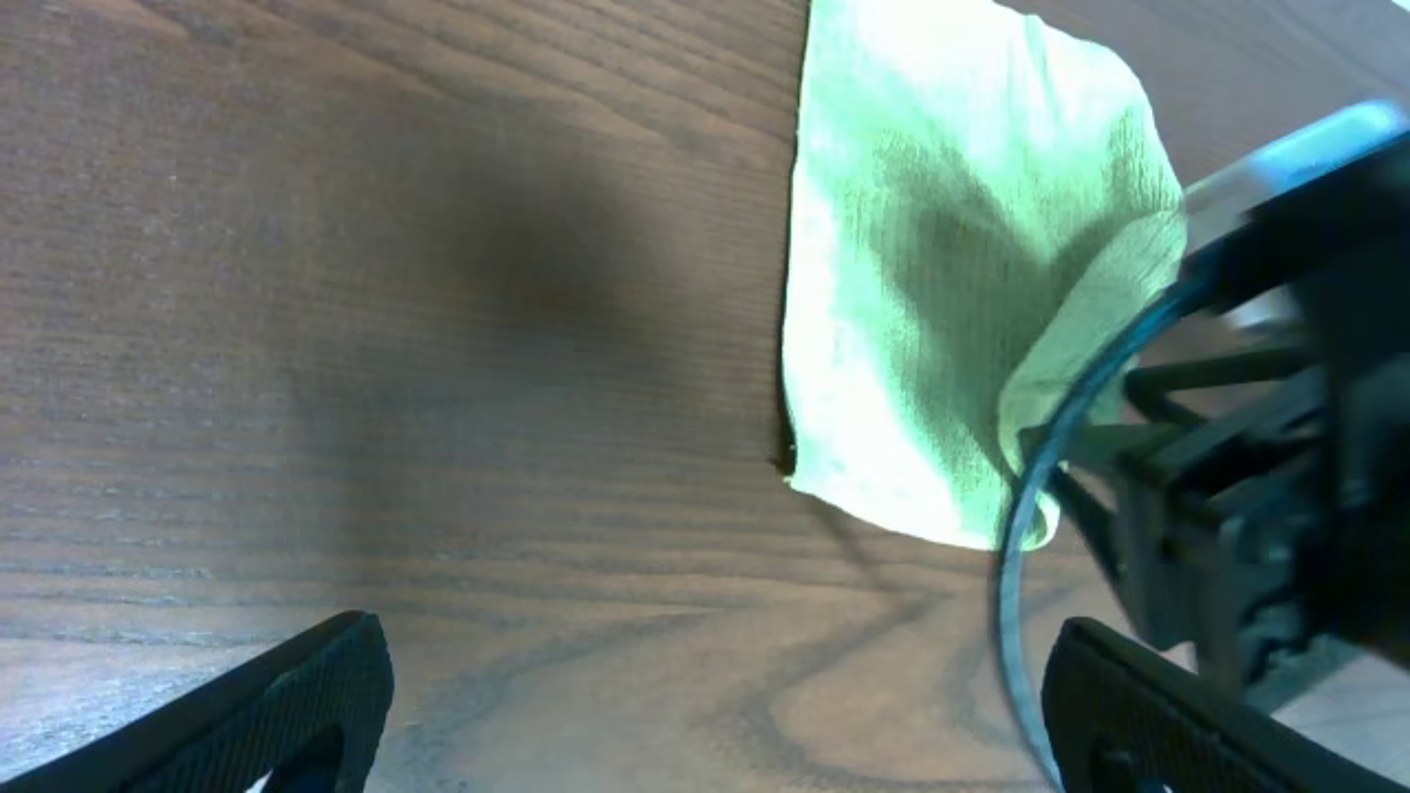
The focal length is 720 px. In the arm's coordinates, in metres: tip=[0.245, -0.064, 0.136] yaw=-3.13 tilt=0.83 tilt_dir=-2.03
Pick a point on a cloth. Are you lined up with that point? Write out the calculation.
Cloth: at (992, 221)
Where the gripper would land if it went straight down: (494, 615)
Gap right in the image ≈ 0.226 m
Gap up in the image ≈ 0.190 m
Image right, in the arm's axes = (cos(yaw), sin(yaw)) = (cos(-3.13), sin(-3.13)) = (-1.000, -0.012)
Image up, in the arm's axes = (-sin(yaw), cos(yaw)) = (0.012, -1.000)
Move = gap right × image right + gap up × image up = 0.226 × (-1.000, -0.012) + 0.190 × (0.012, -1.000) = (-0.224, -0.193) m
Target = tip + move = (0.245, -0.064) + (-0.224, -0.193) = (0.021, -0.257) m
Distance to move = √((-0.224)² + (-0.193)²) = 0.296 m
Lined up (within 0.02 m)? 0.296 ≥ 0.02, so no
